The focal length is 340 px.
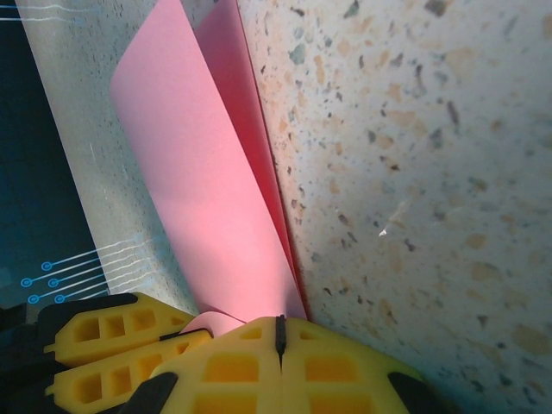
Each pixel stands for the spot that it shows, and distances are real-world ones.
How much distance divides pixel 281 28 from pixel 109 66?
151mm

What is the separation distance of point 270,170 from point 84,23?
18.8 cm

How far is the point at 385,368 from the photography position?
0.063 m

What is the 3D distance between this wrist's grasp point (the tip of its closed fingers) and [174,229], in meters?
0.070

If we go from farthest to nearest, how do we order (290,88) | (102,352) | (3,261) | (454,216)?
(3,261)
(102,352)
(290,88)
(454,216)

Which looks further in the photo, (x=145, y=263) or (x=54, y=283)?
(x=54, y=283)

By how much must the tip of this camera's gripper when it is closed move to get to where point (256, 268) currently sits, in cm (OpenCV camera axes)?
(-0.7, -1.8, 0.4)

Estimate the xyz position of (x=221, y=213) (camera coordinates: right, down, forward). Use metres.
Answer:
(-0.017, 0.001, 0.102)

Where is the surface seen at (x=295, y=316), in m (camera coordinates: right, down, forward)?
(0.005, 0.028, 0.090)

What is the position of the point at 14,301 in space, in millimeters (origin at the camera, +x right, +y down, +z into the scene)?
(-494, 171, 627)

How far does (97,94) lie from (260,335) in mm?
212

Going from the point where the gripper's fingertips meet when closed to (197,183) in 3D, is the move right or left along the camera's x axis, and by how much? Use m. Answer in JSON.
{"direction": "left", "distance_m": 0.027}

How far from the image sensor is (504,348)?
0.048m

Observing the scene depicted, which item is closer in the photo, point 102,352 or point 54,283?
point 102,352

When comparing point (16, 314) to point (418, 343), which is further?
point (16, 314)

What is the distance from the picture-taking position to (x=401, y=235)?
57 millimetres

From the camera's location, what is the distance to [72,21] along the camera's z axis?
0.731 feet

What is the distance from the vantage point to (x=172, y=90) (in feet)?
0.321

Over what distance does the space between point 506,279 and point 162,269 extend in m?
0.202

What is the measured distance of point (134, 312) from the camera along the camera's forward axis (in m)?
0.155

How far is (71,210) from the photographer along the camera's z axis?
643 mm

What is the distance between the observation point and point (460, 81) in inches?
1.67

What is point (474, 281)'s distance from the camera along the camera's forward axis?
0.049 metres

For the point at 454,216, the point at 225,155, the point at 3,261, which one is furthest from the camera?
the point at 3,261

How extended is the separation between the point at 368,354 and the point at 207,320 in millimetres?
96

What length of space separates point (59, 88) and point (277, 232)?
0.423 m

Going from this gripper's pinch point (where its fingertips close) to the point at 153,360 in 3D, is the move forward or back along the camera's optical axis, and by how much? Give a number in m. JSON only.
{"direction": "forward", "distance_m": 0.049}
